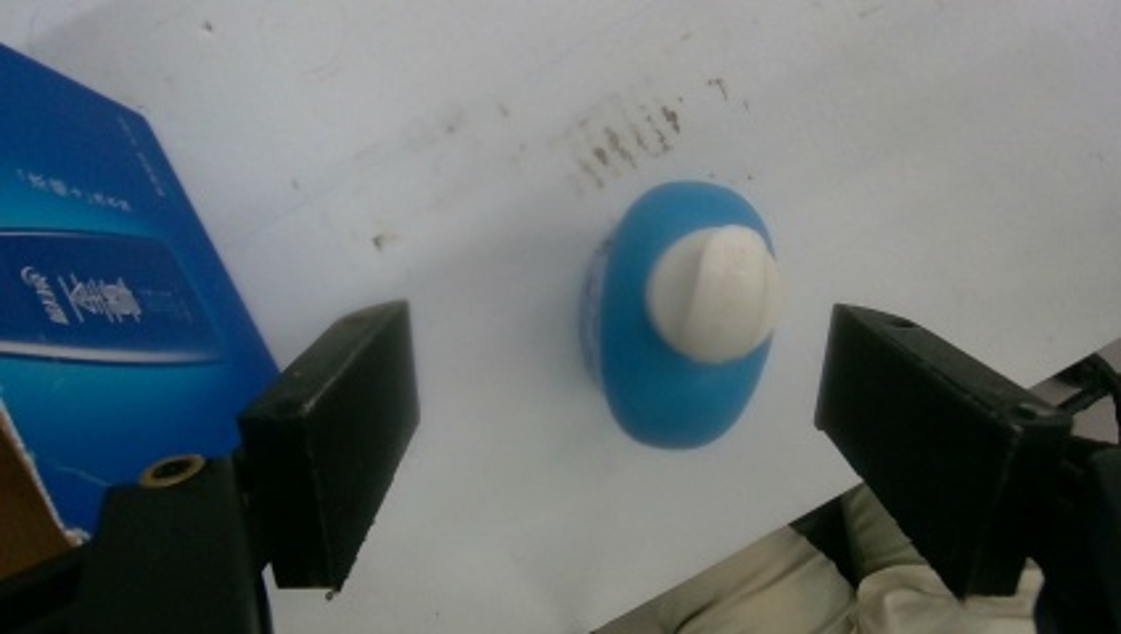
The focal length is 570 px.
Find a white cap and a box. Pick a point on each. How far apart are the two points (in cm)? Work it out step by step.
White cap: pixel (715, 294), depth ≈ 13.1 cm
Box: pixel (138, 363), depth ≈ 22.1 cm
Gap in the image plane ≈ 20.1 cm
Depth gap = 22.1 - 13.1 = 9.0 cm
Total distance = sqrt(gap in the image plane^2 + depth gap^2) = sqrt(20.1^2 + 9.0^2) = 22.0 cm
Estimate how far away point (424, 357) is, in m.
0.325
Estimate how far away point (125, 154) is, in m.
0.281
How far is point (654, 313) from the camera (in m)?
0.143
